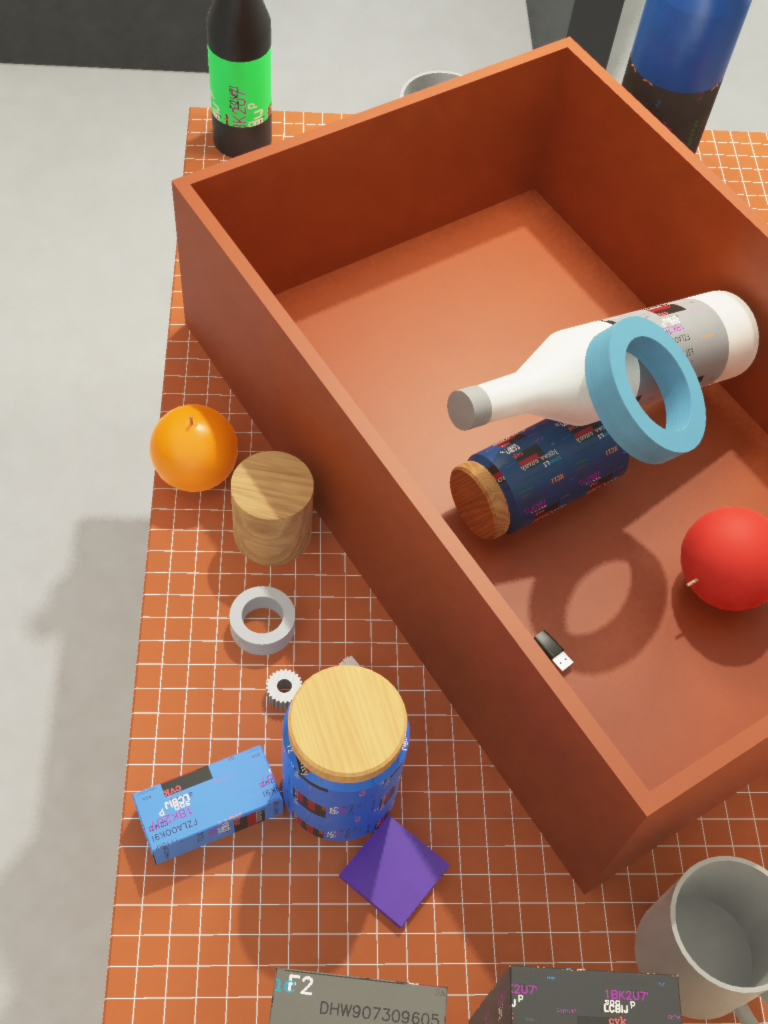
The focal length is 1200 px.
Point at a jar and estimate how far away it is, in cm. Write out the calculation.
Location: (343, 752)
Endpoints: (283, 751), (405, 754)
Size in pixels = sqrt((405 - 283)^2 + (754 - 751)^2) = 122 px
Physical size: about 7.8 cm
Distance from the camera = focal length * physical size / size in pixels = 1200 * 7.8 / 122 = 76.7 cm
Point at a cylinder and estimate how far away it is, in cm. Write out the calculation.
Location: (272, 507)
Endpoints: (272, 451), (272, 565)
Size in pixels = 565 - 451 = 114 px
Physical size: about 9.2 cm
Distance from the camera = focal length * physical size / size in pixels = 1200 * 9.2 / 114 = 96.8 cm
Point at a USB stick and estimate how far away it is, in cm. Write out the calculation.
Location: (553, 651)
Endpoints: (540, 633), (567, 668)
Size in pixels = sqrt((567 - 540)^2 + (668 - 633)^2) = 44 px
Physical size: about 3.4 cm
Distance from the camera = focal length * physical size / size in pixels = 1200 * 3.4 / 44 = 92.7 cm
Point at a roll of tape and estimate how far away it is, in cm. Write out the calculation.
Location: (262, 601)
Endpoints: (262, 586), (262, 654)
Size in pixels = 654 - 586 = 68 px
Physical size: about 5.3 cm
Distance from the camera = focal length * physical size / size in pixels = 1200 * 5.3 / 68 = 93.5 cm
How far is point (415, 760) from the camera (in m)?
0.89
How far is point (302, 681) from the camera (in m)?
0.91
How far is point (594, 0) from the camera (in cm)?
196.9
